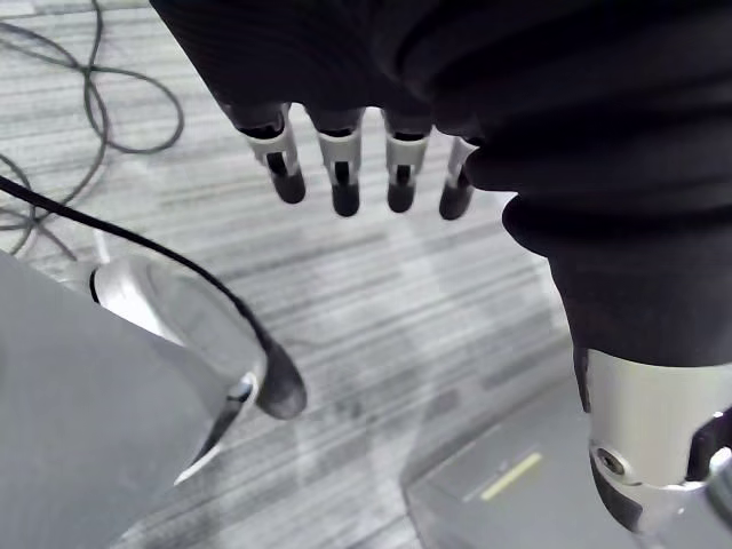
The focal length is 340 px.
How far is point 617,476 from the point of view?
0.268 ft

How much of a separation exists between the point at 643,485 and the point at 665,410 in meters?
0.03

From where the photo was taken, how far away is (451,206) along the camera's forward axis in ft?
0.54

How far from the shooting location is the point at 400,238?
62.5 centimetres

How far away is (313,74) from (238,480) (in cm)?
53.2

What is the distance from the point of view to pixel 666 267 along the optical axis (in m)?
0.05

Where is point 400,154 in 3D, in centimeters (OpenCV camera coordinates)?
(1.1, -5.4, 14.6)

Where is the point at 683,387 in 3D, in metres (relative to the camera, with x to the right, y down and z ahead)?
(0.055, 0.019, 0.061)

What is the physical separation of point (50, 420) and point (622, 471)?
143 mm

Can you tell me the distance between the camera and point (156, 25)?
0.61 metres

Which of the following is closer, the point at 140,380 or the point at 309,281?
the point at 140,380

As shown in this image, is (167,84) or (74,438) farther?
(167,84)

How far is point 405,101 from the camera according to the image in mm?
91

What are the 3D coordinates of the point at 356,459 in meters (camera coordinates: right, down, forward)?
(-0.027, 0.265, 0.518)

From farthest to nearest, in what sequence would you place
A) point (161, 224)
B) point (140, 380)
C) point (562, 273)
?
1. point (161, 224)
2. point (140, 380)
3. point (562, 273)

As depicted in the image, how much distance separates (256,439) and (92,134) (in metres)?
0.53

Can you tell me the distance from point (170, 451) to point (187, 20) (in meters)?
0.13

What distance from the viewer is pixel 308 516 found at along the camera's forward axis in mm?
485

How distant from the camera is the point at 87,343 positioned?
4.21 inches

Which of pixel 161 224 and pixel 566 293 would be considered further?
pixel 161 224

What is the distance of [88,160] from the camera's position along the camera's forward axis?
1.721ft

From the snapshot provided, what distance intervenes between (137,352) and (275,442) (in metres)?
0.42

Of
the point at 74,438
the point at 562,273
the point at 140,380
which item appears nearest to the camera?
the point at 562,273
